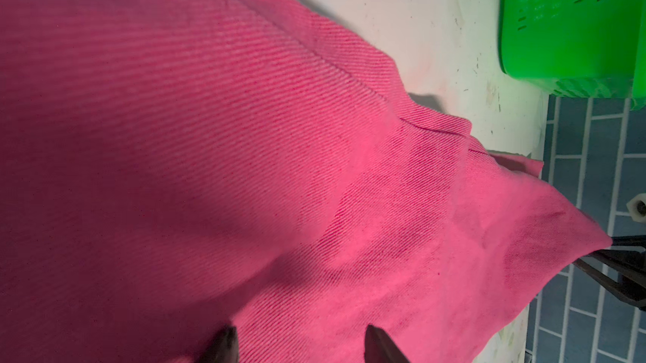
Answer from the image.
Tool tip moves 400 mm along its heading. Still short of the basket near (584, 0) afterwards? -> no
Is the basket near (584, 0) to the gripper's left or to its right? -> right
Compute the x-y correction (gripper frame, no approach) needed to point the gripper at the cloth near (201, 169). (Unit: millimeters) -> 30 mm to the left, 58 mm up
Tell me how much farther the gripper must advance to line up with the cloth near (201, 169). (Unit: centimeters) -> ~0.8 cm
